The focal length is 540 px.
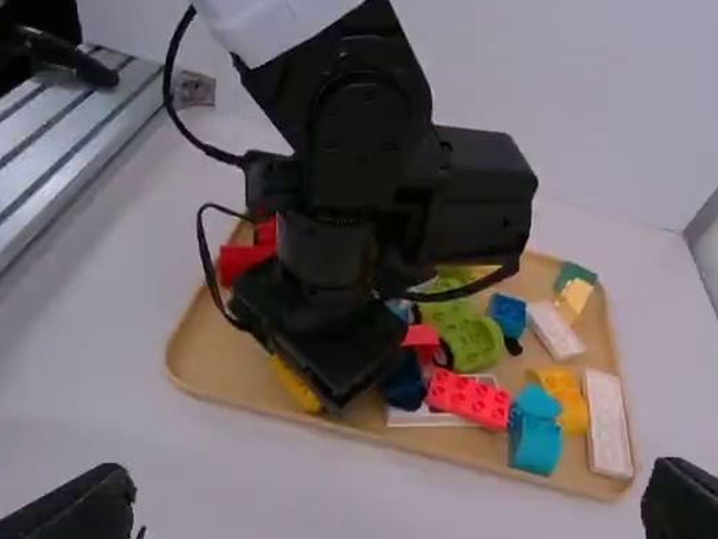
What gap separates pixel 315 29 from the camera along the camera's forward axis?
183mm

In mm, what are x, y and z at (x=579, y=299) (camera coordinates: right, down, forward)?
(211, 28, 507)

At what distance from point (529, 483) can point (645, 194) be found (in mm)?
438

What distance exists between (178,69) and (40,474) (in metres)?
0.490

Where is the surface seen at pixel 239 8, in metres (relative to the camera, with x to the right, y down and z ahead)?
(-0.037, -0.082, 0.175)

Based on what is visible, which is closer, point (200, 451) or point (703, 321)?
point (200, 451)

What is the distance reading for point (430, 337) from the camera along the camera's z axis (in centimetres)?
44.2

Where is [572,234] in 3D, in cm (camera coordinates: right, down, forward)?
(25.9, -4.3, 64.5)

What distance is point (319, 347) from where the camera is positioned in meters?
0.328

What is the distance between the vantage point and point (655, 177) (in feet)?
2.125

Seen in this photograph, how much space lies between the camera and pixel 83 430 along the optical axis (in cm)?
36.9

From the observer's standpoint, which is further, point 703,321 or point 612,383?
point 703,321

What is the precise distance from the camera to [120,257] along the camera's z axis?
485 millimetres

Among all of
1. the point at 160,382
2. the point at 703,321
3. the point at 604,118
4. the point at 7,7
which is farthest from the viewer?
the point at 7,7

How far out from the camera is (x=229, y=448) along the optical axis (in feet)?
1.239

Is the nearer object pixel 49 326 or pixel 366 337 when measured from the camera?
pixel 366 337

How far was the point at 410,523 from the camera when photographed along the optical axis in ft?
1.184

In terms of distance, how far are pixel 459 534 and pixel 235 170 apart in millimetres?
432

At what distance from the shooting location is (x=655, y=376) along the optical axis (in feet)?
1.642

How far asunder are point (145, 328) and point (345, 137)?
296 millimetres

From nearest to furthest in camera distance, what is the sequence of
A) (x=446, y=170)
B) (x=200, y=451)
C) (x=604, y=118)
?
1. (x=446, y=170)
2. (x=200, y=451)
3. (x=604, y=118)

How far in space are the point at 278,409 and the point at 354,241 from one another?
0.186m

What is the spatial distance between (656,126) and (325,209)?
529mm
